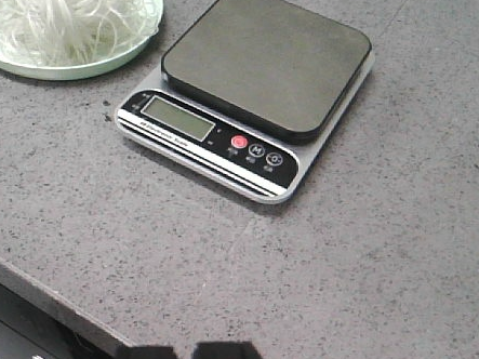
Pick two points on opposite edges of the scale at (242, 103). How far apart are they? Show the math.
True span ≈ 14.1 cm
Opposite edges: (177, 43), (328, 135)
Apparent span = √((328 - 177)² + (135 - 43)²) = 177 px
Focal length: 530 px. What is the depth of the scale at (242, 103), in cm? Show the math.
Depth = focal length × true span / apparent span = 530 × 14.1 / 177 = 42.2 cm
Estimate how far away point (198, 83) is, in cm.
40.5
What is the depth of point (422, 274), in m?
0.37
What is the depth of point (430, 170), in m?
0.42
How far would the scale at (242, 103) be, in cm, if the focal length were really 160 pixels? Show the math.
Depth = focal length × true span / apparent span = 160 × 14.1 / 177 = 12.7 cm
